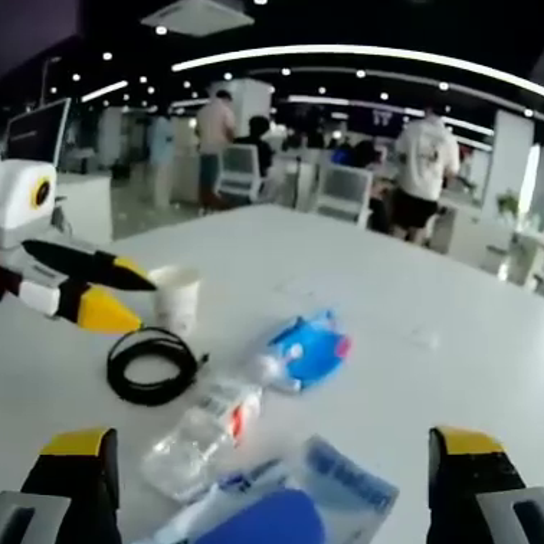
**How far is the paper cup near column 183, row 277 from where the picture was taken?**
I'd say 40.9 cm.

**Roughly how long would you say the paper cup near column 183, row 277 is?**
I'd put the paper cup near column 183, row 277 at 9.2 cm.

